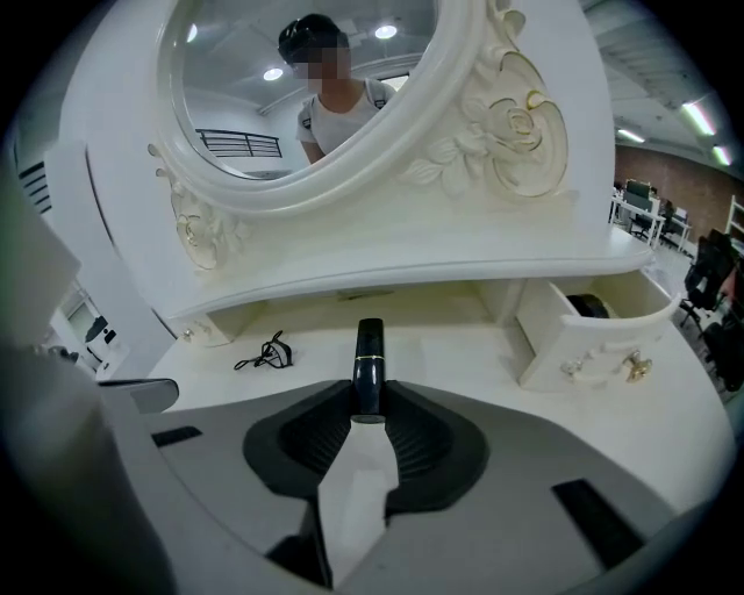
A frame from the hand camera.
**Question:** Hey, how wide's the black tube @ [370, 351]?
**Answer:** 21 mm

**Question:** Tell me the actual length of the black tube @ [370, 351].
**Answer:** 69 mm

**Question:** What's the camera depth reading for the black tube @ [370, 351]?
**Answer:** 122 mm

